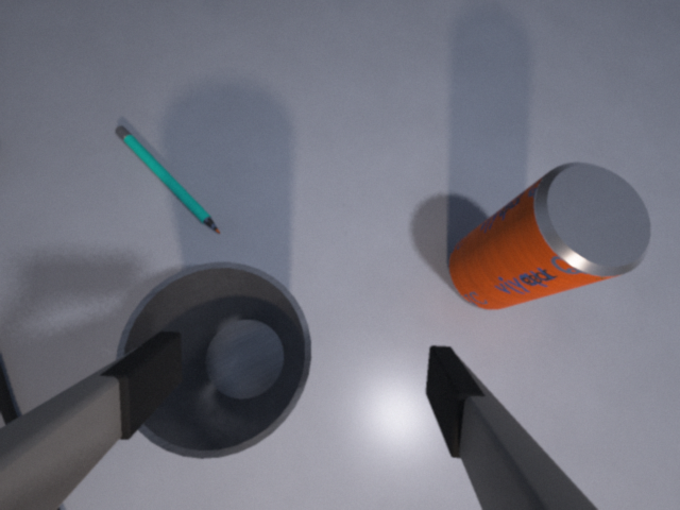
Prompt: So which is further, the cup @ [224, 357] or the can @ [553, 239]?
Response: the cup

Prompt: Between the point at [655, 224] and the pen @ [166, 177], which is at greater depth?
Response: the point at [655, 224]

Prompt: Now determine: the point at [437, 107] or the point at [289, 466], which is farther from the camera?
Response: the point at [437, 107]

Prompt: Any idea how far the pen @ [166, 177] is from the cup @ [224, 357]? A rough figure will do. Don't use digits.
Response: fifteen centimetres

Prompt: What distance is the point at [99, 308] from the camera at? A rough figure will do. Don't use digits.
Response: twenty-six centimetres

Prompt: Depth of the point at [546, 316] from the viewer? A rough figure will do. Don't use digits.
Response: thirty centimetres

Prompt: Calculate the distance from the point at [510, 66] to the can @ [553, 239]. A rough figure will do. Don't use digits.
Response: twenty-eight centimetres

